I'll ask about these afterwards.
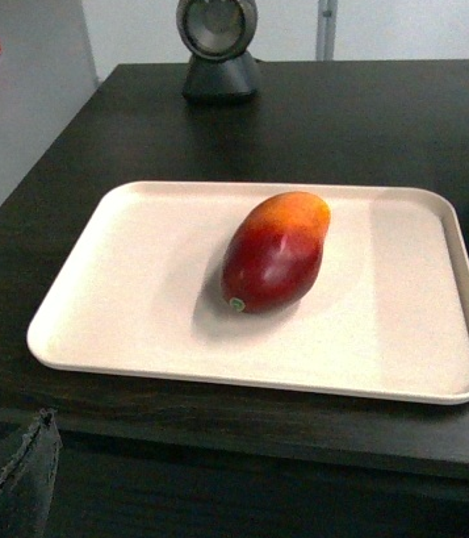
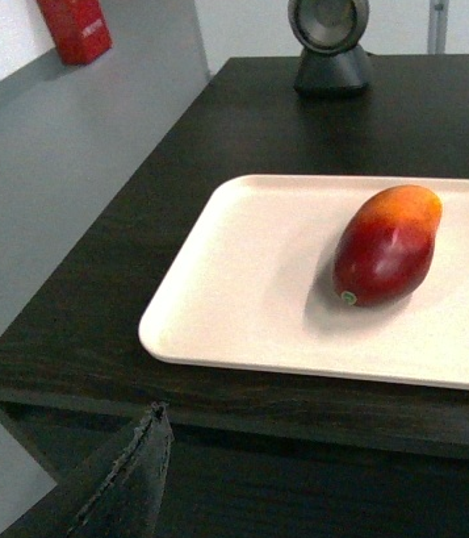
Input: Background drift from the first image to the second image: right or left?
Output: Right.
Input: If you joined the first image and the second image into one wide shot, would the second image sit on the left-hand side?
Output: Yes.
